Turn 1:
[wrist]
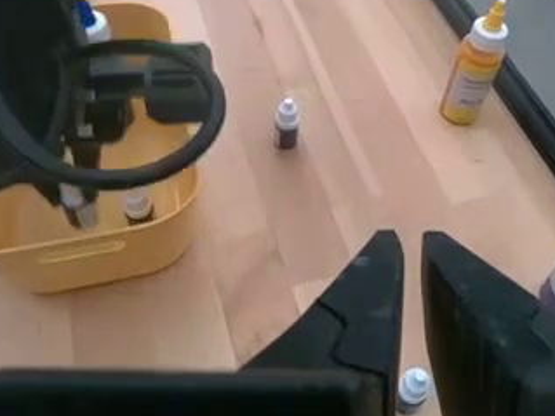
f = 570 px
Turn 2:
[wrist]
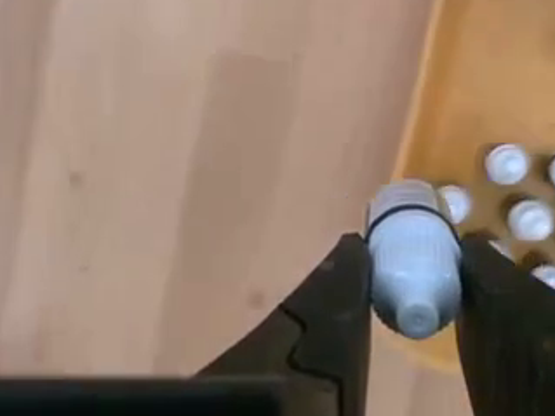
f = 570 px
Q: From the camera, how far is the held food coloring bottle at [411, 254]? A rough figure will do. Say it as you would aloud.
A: ninety-one millimetres
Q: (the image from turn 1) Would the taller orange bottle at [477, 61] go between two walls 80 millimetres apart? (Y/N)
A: Y
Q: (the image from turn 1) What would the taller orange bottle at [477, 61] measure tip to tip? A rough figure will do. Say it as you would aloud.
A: one hundred ten millimetres
